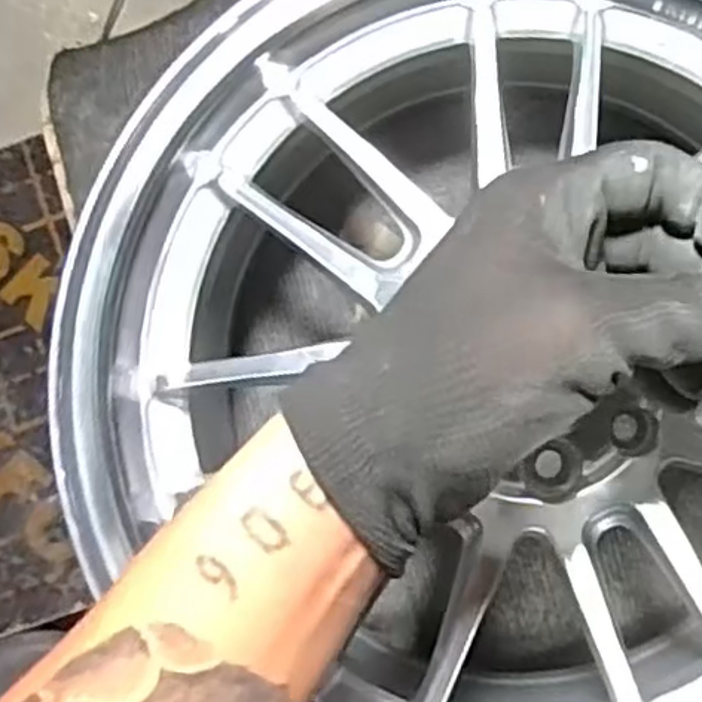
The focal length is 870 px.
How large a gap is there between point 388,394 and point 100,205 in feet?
0.727

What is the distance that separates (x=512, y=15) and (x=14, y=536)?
470 mm

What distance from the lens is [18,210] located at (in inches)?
25.44

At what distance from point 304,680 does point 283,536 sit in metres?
0.047

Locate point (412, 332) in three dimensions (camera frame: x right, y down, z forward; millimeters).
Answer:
(17, -6, 230)

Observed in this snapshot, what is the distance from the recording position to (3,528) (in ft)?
2.072

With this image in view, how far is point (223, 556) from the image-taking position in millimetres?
233

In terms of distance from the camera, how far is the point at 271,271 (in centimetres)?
58.8

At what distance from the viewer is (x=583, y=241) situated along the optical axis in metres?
0.243

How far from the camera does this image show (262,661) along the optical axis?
0.788 ft

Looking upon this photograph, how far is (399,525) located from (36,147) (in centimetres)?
50.3

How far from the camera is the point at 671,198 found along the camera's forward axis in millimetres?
243

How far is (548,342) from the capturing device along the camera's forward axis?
0.707 feet

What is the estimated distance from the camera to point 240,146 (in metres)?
0.426

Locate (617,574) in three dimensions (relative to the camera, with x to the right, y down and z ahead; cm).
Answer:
(17.4, 14.3, 55.4)

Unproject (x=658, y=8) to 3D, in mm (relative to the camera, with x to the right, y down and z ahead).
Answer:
(153, -171, 402)
